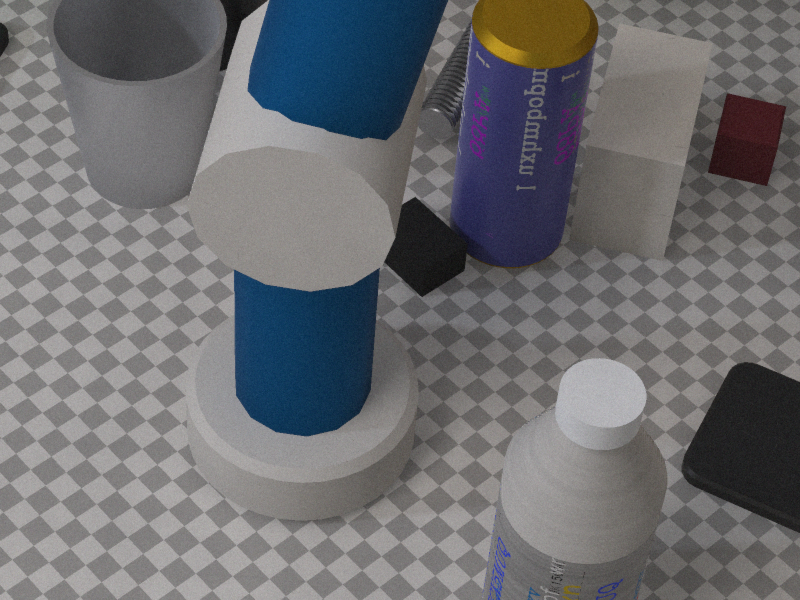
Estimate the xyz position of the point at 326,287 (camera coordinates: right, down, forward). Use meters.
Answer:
(-0.026, -0.004, 0.746)

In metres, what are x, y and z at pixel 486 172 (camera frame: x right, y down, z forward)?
(0.038, -0.056, 0.901)

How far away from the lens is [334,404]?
827mm

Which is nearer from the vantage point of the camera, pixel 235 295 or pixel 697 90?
pixel 235 295

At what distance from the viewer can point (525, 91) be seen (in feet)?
2.814

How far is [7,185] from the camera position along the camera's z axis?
0.964 meters

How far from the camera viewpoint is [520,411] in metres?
0.896

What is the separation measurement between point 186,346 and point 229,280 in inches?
1.67

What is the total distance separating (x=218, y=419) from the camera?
841 millimetres

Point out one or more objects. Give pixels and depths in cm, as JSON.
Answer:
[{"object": "cube", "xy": [747, 139], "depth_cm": 97.1}, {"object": "cup", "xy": [139, 119], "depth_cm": 90.2}]

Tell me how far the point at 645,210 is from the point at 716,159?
69mm

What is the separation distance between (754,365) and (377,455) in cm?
18.3

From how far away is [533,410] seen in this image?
0.897 meters

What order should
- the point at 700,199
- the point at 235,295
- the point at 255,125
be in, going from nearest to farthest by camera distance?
the point at 255,125 < the point at 235,295 < the point at 700,199

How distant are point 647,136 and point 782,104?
0.451 ft

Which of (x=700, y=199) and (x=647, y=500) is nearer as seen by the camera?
(x=647, y=500)

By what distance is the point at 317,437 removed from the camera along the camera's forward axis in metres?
0.838

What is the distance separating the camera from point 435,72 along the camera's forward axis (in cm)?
102.9
